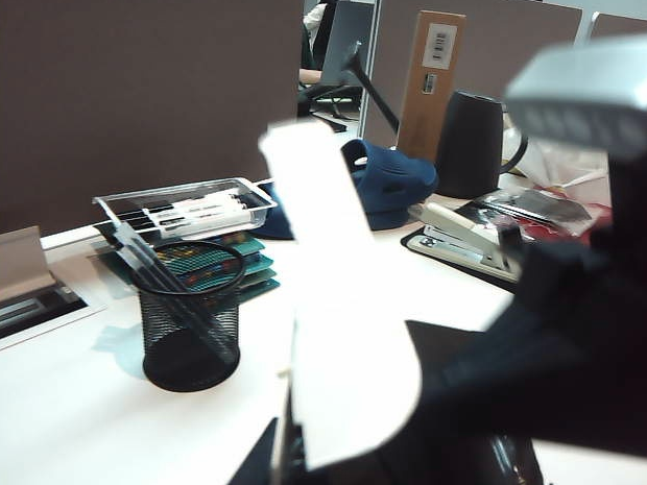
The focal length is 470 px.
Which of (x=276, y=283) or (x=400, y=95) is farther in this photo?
(x=400, y=95)

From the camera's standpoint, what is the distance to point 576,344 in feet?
0.471

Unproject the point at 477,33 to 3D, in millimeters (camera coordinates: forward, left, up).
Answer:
(988, -320, 434)

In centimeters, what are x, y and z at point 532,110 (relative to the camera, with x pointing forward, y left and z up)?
(15.4, -6.8, 4.3)

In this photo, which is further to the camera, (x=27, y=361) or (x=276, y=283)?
(x=276, y=283)

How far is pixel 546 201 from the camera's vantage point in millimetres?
832

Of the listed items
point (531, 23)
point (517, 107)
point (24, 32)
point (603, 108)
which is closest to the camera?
point (603, 108)

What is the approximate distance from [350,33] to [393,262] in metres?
0.754

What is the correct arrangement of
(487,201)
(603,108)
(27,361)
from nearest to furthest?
1. (603,108)
2. (27,361)
3. (487,201)

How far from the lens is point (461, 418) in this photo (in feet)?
0.503

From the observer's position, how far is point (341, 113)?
1.369m

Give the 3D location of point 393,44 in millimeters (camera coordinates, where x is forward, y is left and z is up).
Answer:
(882, -131, 368)

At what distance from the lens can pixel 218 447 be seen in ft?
1.152

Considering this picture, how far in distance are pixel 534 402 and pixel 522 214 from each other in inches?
26.84

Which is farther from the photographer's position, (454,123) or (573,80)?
(454,123)

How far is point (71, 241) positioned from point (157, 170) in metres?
0.138

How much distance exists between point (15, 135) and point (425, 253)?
498 mm

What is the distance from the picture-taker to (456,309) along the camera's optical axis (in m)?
0.537

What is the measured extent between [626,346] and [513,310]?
3.9 centimetres

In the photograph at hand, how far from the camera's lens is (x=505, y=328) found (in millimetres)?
162

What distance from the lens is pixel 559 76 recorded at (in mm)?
139

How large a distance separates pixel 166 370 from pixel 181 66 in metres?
0.389

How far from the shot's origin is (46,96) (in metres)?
0.504
